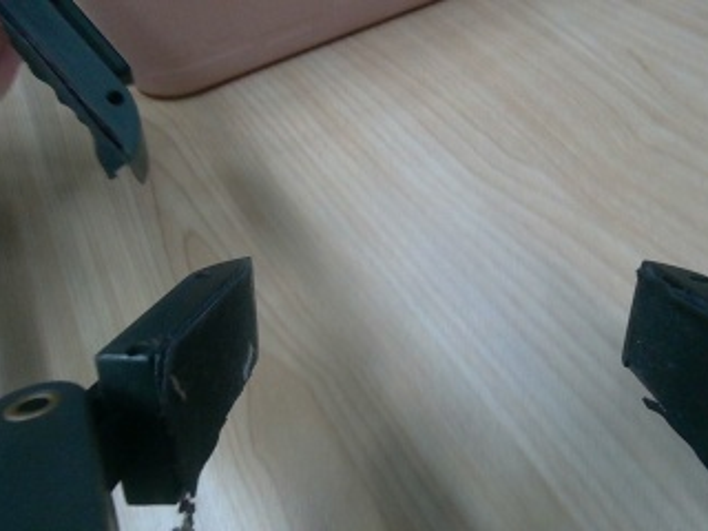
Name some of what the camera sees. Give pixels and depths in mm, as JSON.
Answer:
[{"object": "bin wall", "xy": [246, 38], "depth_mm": 232}]

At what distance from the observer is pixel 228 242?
0.616ft

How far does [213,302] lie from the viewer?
0.248 feet

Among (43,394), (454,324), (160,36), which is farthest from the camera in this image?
(160,36)

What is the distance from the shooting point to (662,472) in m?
0.12

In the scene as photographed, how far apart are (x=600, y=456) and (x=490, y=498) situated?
0.110 feet

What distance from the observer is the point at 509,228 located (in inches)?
6.93

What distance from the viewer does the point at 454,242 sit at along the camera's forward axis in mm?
175

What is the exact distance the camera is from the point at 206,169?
212mm

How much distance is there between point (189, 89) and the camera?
0.24 m

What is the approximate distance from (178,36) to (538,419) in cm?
21.1

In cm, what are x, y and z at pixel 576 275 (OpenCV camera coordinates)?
(7.7, 0.3, 16.1)

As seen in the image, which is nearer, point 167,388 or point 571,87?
point 167,388

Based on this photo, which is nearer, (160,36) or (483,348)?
(483,348)

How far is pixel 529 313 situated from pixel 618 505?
0.197 ft

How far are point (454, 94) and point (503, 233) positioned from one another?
0.09m

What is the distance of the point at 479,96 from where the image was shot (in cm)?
22.1

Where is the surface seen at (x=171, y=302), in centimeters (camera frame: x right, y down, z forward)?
(-2.8, 0.6, 7.6)
